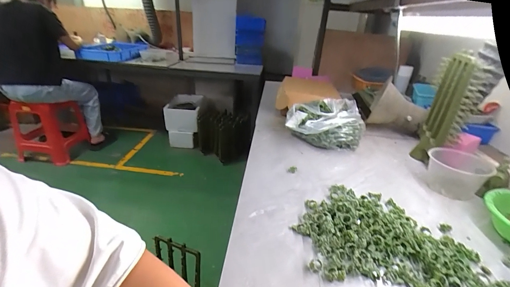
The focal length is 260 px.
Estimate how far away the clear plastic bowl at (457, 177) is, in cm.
68.8
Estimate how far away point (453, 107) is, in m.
0.778
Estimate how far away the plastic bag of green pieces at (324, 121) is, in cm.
92.0
